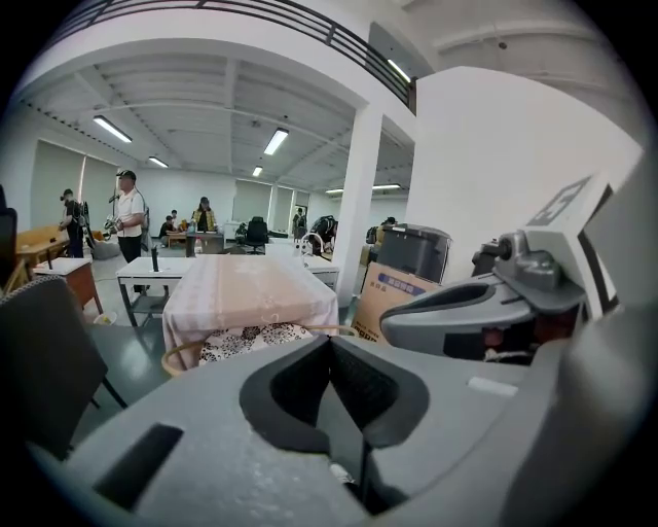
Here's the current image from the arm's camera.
(1) I need the actual distance from the chair @ [253, 335] to the point at [261, 213], not the on-screen one. Answer in centimeters. Tell me briefly.
Solution: roughly 531.5 centimeters
(2) Find the real distance, not the image one, between the point at [308, 277] and the point at [213, 264]. Answer in centimeters. Tell me briefly.
Solution: 51.3 centimeters or so.
(3) The point at [308, 277] is how far from the camera, in centimeters? Tell me briefly.
Solution: Somewhere near 78.5 centimeters.
